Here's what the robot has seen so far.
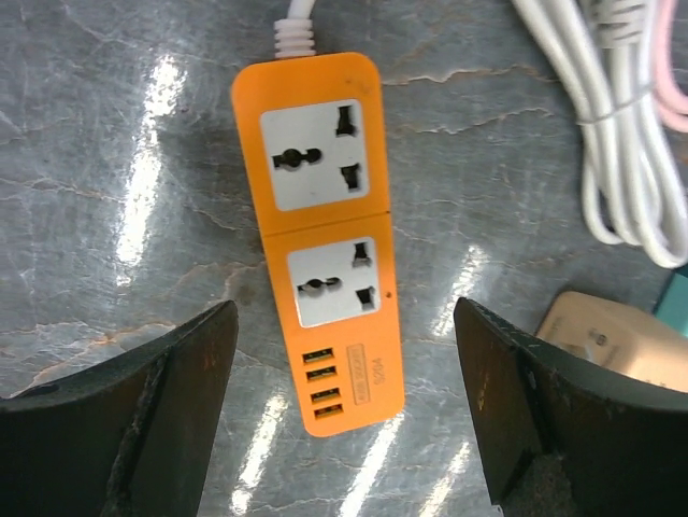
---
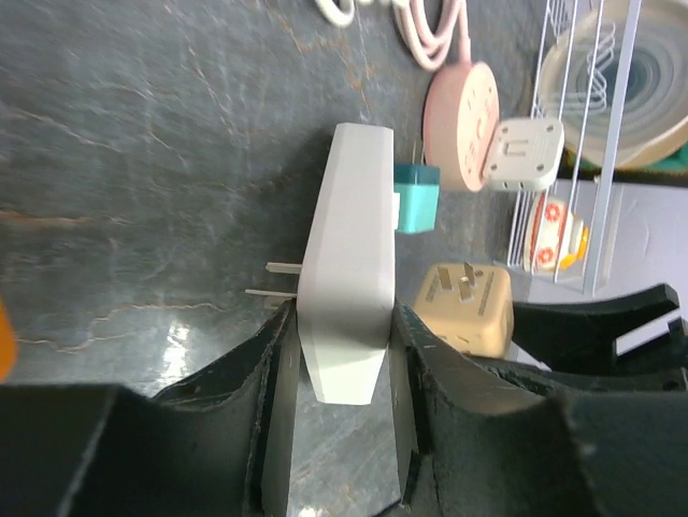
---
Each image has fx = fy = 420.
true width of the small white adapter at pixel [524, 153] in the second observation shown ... 5.6 centimetres.
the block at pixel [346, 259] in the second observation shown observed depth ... 14.7 centimetres.
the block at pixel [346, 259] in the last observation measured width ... 3.2 centimetres.
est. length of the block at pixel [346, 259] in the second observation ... 14.2 centimetres.
